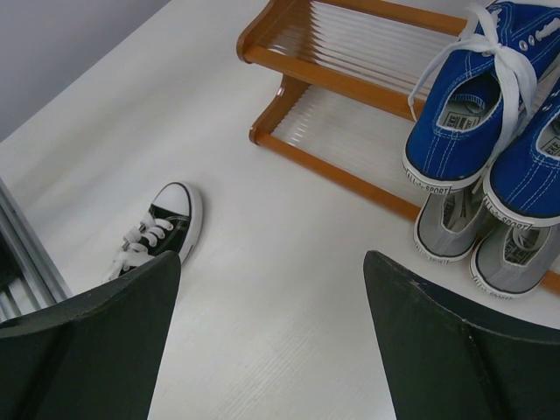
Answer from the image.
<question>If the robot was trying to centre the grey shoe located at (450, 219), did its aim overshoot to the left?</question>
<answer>yes</answer>
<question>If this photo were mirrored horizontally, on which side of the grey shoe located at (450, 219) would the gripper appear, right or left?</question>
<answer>right</answer>
